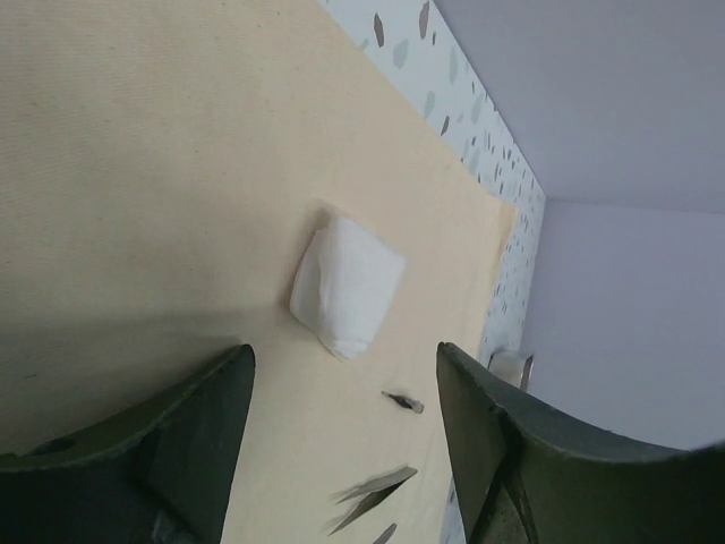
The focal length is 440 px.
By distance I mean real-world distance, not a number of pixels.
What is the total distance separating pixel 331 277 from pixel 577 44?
228 mm

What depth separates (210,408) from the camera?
0.103 metres

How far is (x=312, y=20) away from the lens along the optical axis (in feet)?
0.491

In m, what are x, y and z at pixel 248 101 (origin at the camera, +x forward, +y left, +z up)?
(0.131, 0.036, 0.052)

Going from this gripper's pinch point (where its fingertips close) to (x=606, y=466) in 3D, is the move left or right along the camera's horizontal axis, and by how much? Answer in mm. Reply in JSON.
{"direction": "right", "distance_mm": 34}

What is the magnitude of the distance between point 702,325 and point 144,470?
983 mm

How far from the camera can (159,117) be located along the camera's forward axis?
106 millimetres

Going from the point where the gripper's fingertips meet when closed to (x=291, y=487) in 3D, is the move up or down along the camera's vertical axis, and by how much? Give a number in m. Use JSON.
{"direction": "down", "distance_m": 0.067}

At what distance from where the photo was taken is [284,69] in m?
0.142

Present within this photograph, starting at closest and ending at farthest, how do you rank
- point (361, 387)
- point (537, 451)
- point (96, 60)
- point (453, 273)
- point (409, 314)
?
1. point (537, 451)
2. point (96, 60)
3. point (361, 387)
4. point (409, 314)
5. point (453, 273)

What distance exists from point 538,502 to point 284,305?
0.116 m

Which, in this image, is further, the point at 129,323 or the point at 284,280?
the point at 284,280

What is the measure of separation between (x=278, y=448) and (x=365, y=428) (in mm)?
86

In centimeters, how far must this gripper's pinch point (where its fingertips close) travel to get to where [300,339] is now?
3.5

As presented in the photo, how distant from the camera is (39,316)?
9.0 cm

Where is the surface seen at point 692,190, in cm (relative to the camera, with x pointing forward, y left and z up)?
(64.2, -47.5, 12.5)

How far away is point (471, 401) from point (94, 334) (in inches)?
3.49

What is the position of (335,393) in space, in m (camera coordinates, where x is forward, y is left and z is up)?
(0.211, 0.016, -0.056)

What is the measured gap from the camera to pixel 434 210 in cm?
29.0

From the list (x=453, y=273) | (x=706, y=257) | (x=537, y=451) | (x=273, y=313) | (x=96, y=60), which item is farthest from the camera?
(x=706, y=257)

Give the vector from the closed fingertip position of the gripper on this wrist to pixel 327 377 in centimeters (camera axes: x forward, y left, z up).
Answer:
(5.3, 1.1, -2.2)

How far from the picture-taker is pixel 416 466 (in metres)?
0.356

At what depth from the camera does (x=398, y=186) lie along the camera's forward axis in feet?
0.769

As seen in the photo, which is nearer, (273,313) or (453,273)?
(273,313)

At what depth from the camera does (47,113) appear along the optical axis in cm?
8.5

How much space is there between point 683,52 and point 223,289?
0.997 feet
